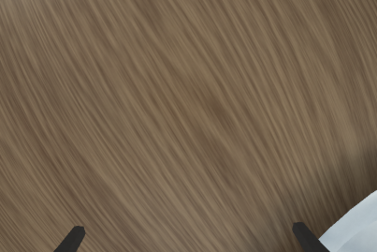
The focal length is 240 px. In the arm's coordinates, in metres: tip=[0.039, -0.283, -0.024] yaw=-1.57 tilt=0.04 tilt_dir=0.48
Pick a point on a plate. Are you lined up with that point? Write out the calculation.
Plate: pixel (367, 249)
Going straight down, the gripper lands at: (189, 200)
Offset right in the image ≈ 0.145 m
Offset up in the image ≈ -0.062 m
Image right, in the arm's axes = (cos(yaw), sin(yaw)) = (cos(-1.57), sin(-1.57)) = (0.001, -1.000)
Image up, in the arm's axes = (-sin(yaw), cos(yaw)) = (1.000, 0.001)
Move = offset right × image right + offset up × image up = 0.145 × (0.001, -1.000) + (-0.062) × (1.000, 0.001) = (-0.062, -0.145) m
Target = tip + move = (0.039, -0.283) + (-0.062, -0.145) = (-0.023, -0.428) m
Distance to move = √((-0.062)² + (-0.145)²) = 0.158 m
Lined up (within 0.02 m)? 0.158 ≥ 0.02, so no
